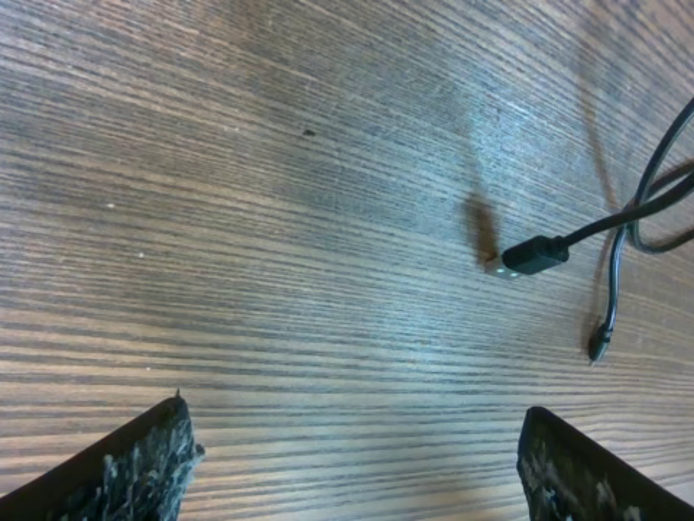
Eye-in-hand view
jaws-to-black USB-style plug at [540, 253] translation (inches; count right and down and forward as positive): 2.5, -0.1, 3.1
